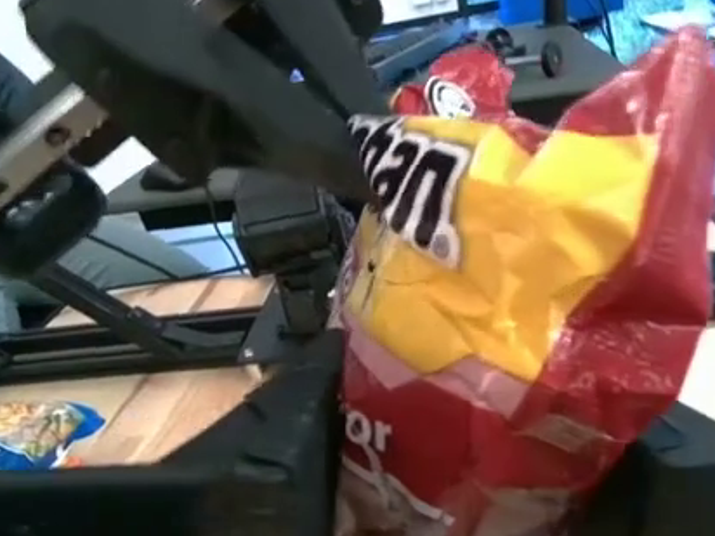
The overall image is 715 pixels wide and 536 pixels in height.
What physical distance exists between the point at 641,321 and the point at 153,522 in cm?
5.1

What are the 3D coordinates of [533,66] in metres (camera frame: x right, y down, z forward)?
(0.231, -0.264, 0.721)

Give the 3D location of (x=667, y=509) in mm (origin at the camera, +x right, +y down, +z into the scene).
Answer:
(31, 24, 56)

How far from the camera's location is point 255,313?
0.577 metres

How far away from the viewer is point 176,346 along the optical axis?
21.10 inches

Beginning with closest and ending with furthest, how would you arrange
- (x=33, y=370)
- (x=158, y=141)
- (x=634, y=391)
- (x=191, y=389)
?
1. (x=634, y=391)
2. (x=158, y=141)
3. (x=191, y=389)
4. (x=33, y=370)

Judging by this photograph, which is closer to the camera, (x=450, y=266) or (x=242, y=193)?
(x=450, y=266)

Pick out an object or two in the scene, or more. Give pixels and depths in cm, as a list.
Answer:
- table (174,398): 51.0 cm

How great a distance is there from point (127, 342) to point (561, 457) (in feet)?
1.896

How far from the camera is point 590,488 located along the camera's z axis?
0.221 feet

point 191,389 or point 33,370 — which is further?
point 33,370

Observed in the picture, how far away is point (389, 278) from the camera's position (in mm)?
76

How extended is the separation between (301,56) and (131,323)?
466 millimetres

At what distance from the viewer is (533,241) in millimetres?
63

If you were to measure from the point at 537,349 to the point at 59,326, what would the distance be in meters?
0.659

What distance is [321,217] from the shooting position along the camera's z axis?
1.428 ft

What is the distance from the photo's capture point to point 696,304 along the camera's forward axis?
0.193ft

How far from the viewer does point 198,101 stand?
0.133m
